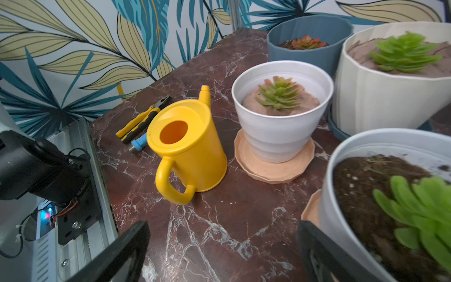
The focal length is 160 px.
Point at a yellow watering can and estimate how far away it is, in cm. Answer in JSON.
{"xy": [188, 115], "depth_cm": 22.2}
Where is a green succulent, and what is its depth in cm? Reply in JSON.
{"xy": [279, 93], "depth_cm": 22.3}
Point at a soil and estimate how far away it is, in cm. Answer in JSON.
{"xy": [362, 174], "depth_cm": 15.5}
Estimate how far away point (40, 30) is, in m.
0.404
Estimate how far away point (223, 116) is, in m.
0.385
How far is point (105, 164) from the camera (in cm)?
37.9
